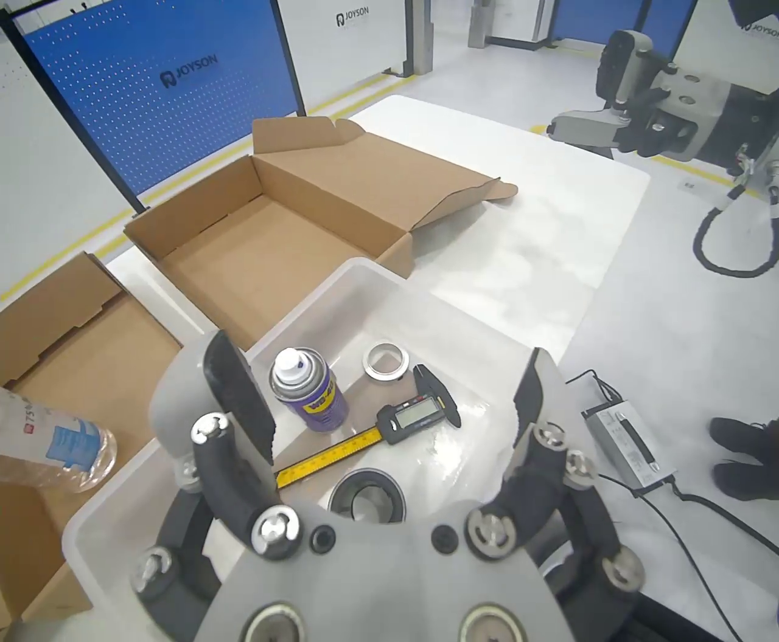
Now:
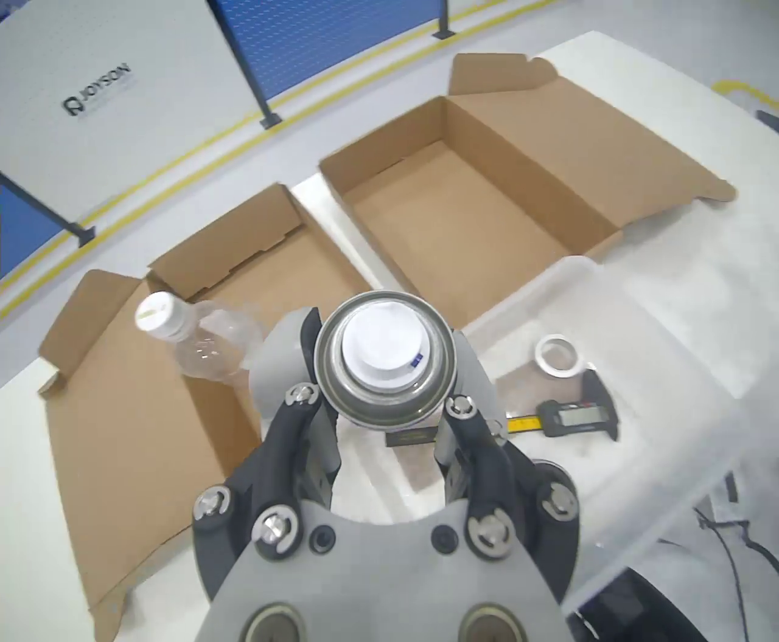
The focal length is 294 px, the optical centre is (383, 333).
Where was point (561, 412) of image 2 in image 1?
[397, 415]
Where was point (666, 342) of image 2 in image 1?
[449, 313]
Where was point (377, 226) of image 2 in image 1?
[204, 279]
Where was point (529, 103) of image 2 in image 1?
[336, 154]
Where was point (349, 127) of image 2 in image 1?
hidden
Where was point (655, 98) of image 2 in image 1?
[445, 135]
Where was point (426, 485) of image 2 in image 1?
hidden
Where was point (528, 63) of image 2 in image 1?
[333, 124]
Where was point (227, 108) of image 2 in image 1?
[93, 206]
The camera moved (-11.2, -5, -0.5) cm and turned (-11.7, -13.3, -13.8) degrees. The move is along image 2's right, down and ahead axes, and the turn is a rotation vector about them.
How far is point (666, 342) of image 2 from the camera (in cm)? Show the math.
In image 1: (449, 313)
Lens distortion: too large to triangulate
Depth ≈ 22.4 cm
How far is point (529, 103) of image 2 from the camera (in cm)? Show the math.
In image 1: (336, 154)
Lens distortion: too large to triangulate
Depth ≈ 43.4 cm
